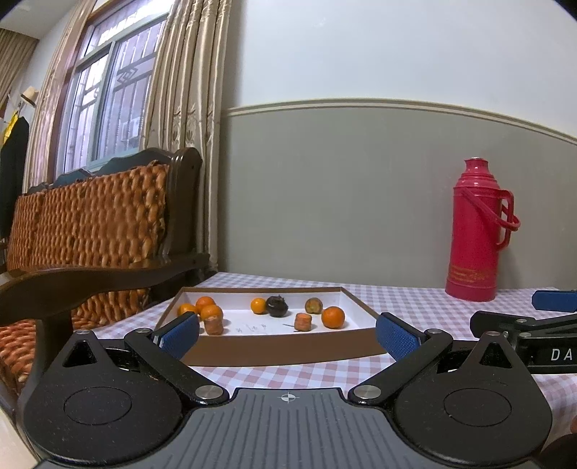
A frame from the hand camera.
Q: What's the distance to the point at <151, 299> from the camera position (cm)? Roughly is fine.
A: It's about 65cm away.
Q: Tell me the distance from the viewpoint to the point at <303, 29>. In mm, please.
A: Somewhere near 734mm.
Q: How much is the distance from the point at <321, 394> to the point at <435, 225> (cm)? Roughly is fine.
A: That's roughly 77cm.
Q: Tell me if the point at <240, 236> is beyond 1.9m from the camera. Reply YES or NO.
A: NO
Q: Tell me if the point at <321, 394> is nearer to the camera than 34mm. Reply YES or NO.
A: NO
